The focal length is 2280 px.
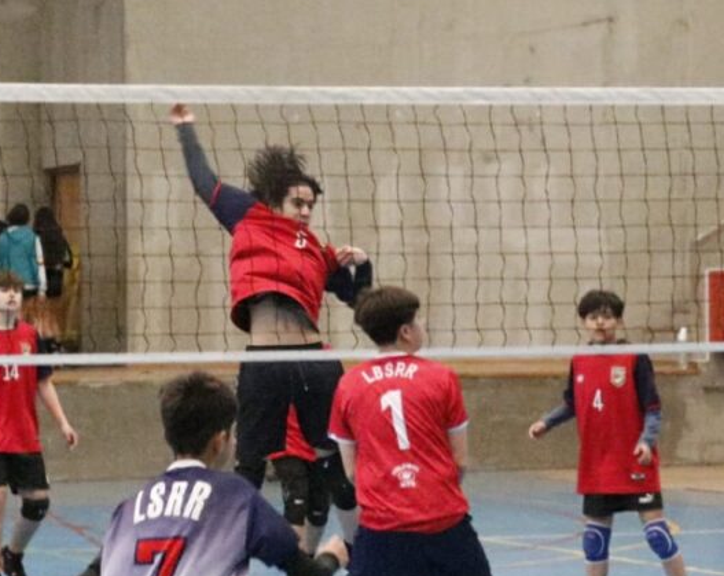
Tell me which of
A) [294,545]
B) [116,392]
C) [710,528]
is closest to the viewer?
[294,545]

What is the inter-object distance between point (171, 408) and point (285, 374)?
5.60m

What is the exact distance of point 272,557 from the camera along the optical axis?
5.31 meters

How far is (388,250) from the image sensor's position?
2284 centimetres

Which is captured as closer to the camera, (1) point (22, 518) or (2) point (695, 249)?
(1) point (22, 518)

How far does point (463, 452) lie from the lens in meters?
8.33

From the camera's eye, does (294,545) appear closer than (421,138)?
Yes

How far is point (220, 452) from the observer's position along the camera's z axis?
554cm

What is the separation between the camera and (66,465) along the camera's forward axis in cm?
2127

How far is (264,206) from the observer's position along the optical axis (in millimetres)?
10832

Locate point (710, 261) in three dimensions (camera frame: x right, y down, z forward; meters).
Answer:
(3.48, -0.26, 22.66)

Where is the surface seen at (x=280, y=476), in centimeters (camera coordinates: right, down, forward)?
(-43, 100, 1210)

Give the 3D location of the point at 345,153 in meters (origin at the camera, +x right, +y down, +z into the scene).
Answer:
(-0.16, -1.34, 22.88)

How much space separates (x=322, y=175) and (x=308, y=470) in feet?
35.2

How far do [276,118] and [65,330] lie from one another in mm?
3571

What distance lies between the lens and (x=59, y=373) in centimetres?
2203

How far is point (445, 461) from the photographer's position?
321 inches

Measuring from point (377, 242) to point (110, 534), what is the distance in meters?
17.5

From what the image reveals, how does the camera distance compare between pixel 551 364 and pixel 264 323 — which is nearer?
pixel 264 323

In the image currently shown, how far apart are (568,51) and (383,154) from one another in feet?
6.90

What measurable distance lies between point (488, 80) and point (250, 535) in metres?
17.7

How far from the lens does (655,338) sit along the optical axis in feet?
75.0

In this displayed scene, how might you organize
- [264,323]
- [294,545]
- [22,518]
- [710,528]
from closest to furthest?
[294,545] → [264,323] → [22,518] → [710,528]
